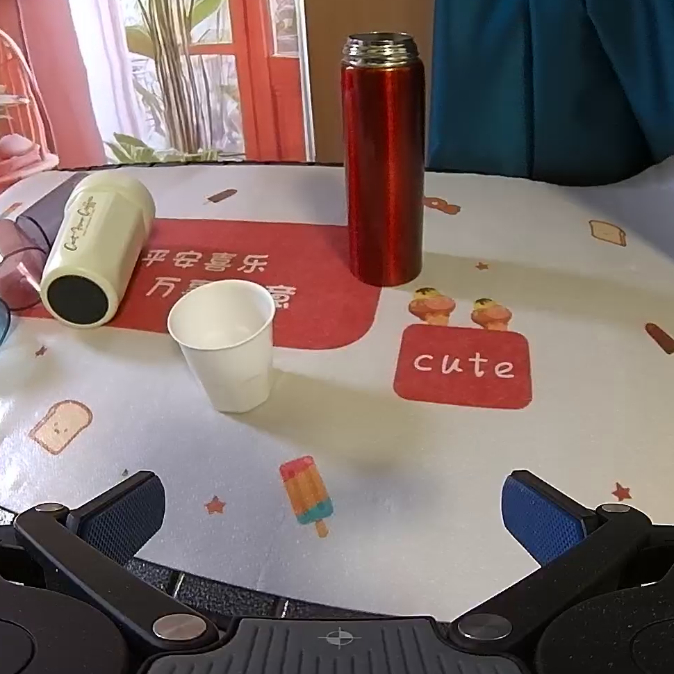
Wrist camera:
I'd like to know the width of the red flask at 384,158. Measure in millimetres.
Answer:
59
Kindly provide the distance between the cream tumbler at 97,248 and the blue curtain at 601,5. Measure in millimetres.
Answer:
486
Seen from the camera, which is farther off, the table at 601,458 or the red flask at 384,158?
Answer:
red flask
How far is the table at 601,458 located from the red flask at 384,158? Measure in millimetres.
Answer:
252
